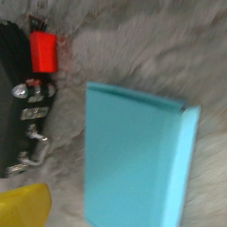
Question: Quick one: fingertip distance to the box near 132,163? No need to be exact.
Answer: 4 inches

